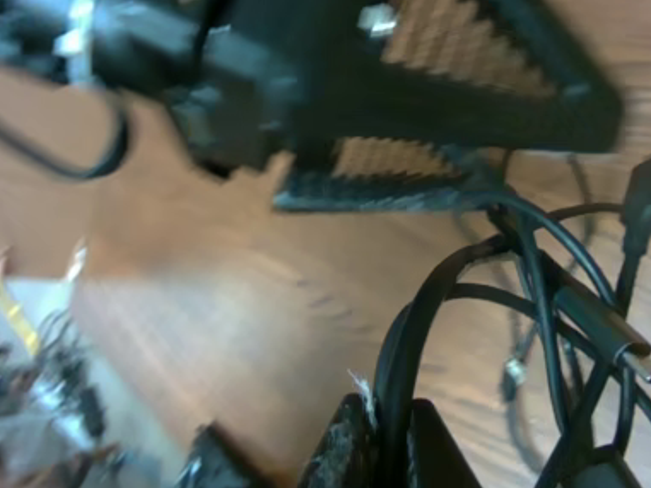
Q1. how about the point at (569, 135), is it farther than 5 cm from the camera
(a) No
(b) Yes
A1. b

